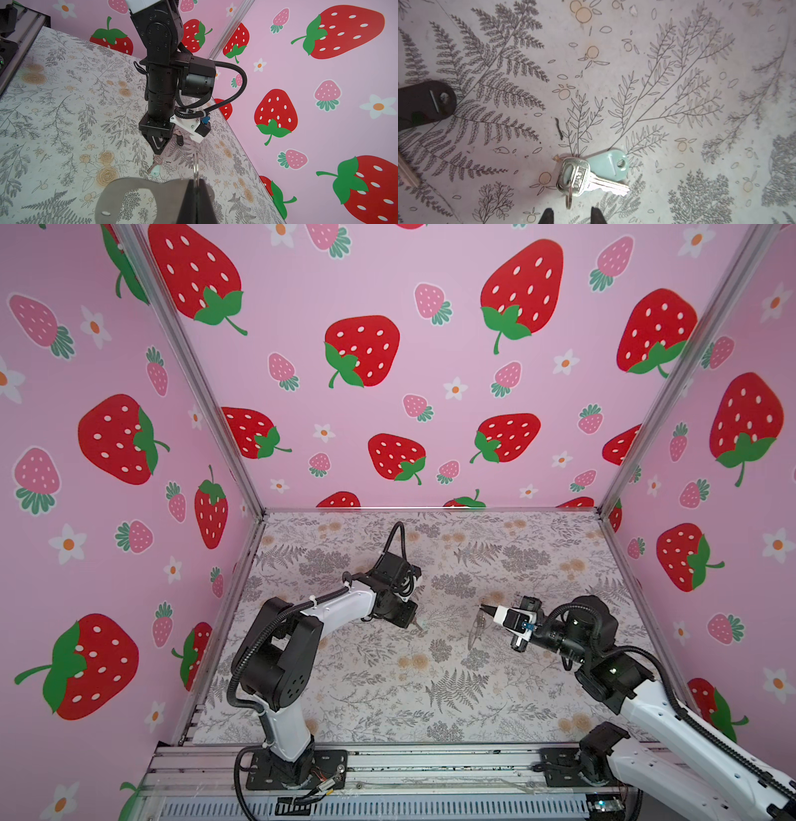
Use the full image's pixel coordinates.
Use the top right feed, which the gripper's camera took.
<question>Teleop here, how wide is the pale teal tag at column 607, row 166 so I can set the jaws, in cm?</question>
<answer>2.8</answer>
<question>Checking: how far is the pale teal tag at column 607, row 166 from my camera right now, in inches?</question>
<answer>5.1</answer>
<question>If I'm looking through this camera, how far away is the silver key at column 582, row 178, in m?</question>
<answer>0.127</answer>
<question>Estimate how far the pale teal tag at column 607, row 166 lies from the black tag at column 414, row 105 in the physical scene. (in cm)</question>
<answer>12.7</answer>
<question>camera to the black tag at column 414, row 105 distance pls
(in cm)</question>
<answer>10.3</answer>
